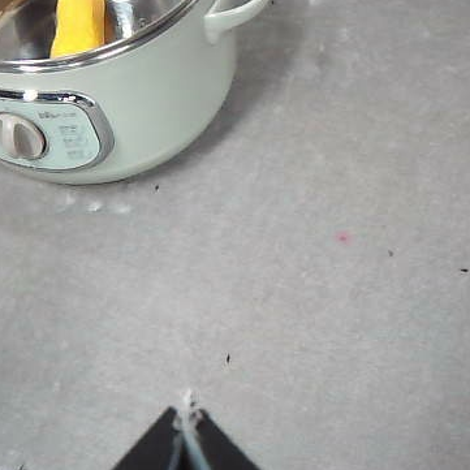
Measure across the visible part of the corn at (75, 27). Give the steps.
Actual size ≈ 3.9 cm
Opposite edges: (56, 27), (104, 27)
Size in pixels = 104 − 56 = 48 px
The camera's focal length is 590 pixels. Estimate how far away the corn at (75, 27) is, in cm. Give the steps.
Distance = focal length × actual size / size in pixels = 590 × 3.9 / 48 = 47.9 cm
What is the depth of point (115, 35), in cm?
50.7
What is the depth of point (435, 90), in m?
0.504
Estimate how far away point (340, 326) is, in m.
0.423
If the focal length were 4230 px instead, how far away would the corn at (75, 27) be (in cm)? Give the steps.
Distance = focal length × actual size / size in pixels = 4230 × 3.9 / 48 = 343.7 cm
